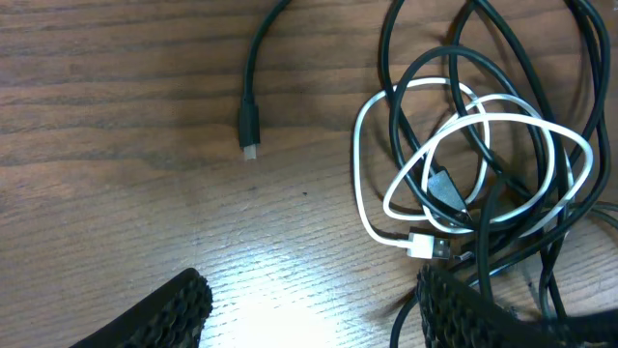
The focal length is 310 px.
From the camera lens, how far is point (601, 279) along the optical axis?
8.45 inches

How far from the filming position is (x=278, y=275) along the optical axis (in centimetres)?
16.8

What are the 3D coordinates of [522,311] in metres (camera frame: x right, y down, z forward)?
(0.138, 0.089, 0.202)

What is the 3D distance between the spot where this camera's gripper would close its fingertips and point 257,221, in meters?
0.07

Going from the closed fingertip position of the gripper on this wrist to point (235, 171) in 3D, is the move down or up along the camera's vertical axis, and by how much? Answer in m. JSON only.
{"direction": "up", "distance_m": 0.035}

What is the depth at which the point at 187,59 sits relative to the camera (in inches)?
6.07

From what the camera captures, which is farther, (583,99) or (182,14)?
(583,99)

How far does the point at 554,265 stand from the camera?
20.2 cm

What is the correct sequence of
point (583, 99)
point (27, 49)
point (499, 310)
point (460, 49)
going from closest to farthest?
point (499, 310), point (27, 49), point (460, 49), point (583, 99)

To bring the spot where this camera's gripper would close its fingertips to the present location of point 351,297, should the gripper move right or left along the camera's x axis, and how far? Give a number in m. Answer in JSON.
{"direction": "right", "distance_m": 0.023}

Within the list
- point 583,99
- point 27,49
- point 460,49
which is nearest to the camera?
point 27,49

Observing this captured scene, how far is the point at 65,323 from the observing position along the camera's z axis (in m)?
0.15

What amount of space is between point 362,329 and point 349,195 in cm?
7.8

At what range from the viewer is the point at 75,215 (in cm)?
14.7

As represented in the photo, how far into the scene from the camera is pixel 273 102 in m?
0.16

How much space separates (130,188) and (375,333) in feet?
0.51

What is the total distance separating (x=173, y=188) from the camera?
0.15 m

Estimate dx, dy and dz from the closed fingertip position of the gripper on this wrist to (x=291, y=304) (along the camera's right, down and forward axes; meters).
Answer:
(-0.010, 0.037, 0.075)

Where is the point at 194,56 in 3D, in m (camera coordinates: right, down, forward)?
(-0.058, -0.059, 0.155)

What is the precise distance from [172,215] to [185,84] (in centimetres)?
6.5

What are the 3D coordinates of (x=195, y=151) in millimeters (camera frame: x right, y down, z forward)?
(-58, -12, 157)

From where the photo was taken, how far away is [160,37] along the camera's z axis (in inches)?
5.95

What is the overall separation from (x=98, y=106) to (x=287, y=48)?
0.315ft

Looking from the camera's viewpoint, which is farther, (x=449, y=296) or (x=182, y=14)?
(x=182, y=14)

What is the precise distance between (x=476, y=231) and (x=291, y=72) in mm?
140

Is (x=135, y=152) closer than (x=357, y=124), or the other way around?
(x=135, y=152)

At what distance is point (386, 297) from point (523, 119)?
0.13 metres
